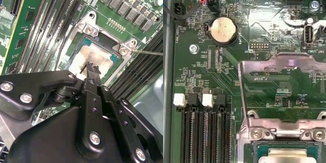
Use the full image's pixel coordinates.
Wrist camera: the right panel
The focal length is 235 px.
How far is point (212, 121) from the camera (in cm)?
17.7
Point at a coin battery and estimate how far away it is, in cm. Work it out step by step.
Position in the image: (223, 31)
Edge pixels: (212, 19), (234, 41)
Size in pixels = √((234 - 212)² + (41 - 19)²) = 31 px
Real size ≈ 2.4 cm
Distance = focal length · real size / size in pixels = 235 · 2.4 / 31 = 18.2 cm
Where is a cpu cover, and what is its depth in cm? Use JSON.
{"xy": [291, 64], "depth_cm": 17.0}
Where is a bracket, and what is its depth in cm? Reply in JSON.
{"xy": [287, 132], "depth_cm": 17.3}
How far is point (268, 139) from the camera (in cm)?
17.4
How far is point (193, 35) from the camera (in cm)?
18.4
